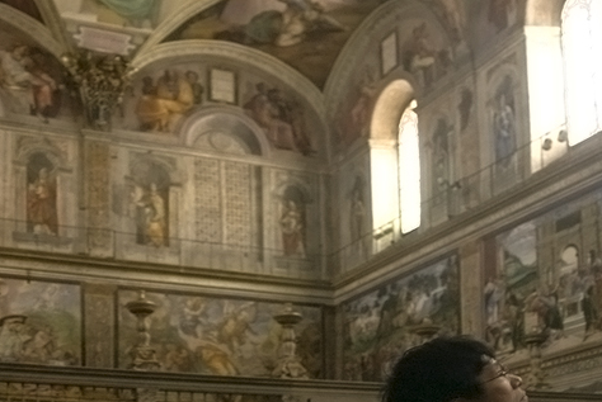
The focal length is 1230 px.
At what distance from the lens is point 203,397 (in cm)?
594

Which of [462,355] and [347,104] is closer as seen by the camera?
[462,355]

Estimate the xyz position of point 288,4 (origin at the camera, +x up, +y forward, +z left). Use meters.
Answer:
(1.30, 8.23, 0.08)

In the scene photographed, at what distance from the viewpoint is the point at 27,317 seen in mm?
8629

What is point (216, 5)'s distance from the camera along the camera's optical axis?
7948 millimetres

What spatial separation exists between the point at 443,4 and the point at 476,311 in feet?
9.72

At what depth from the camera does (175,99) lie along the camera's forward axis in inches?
322

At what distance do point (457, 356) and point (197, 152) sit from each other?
11.5 ft

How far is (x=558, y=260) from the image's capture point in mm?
7379

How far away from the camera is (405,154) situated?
26.7 ft

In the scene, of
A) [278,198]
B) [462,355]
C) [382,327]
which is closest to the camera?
[462,355]

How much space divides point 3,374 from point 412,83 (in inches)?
162

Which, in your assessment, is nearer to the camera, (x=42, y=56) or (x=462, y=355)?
(x=462, y=355)

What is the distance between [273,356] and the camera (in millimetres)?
6626

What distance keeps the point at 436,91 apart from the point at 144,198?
101 inches

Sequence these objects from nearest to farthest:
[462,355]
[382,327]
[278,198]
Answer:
1. [462,355]
2. [382,327]
3. [278,198]

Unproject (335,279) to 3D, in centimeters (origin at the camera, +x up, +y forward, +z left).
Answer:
(-48, 742, -21)

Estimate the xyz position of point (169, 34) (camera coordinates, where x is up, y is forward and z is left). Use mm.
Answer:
(1073, 8002, 850)

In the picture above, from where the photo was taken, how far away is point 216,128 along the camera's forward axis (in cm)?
799

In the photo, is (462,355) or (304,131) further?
(304,131)

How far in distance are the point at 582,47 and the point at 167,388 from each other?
12.8 feet

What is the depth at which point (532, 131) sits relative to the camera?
8079 millimetres

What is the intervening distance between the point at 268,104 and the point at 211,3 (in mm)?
857
